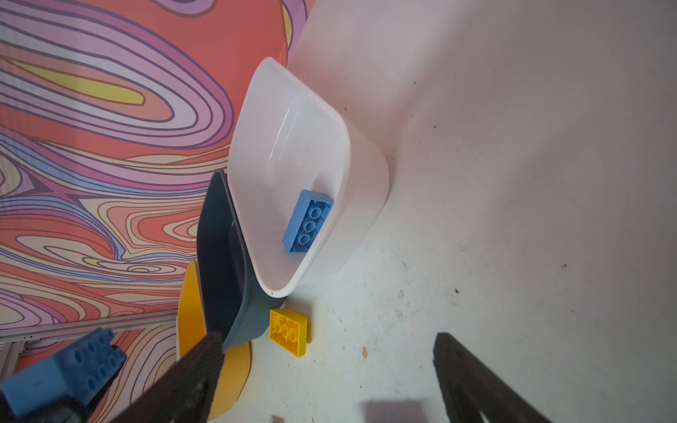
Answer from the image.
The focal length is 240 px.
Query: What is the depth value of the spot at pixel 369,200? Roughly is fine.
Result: I'd estimate 0.18 m.
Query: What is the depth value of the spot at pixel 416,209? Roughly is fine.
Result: I'd estimate 0.18 m.
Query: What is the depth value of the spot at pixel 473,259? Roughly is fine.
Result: I'd estimate 0.15 m.
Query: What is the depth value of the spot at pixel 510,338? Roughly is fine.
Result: I'd estimate 0.13 m.
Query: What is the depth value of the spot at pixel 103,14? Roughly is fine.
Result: I'd estimate 0.30 m.
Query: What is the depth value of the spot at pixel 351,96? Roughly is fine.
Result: I'd estimate 0.25 m.
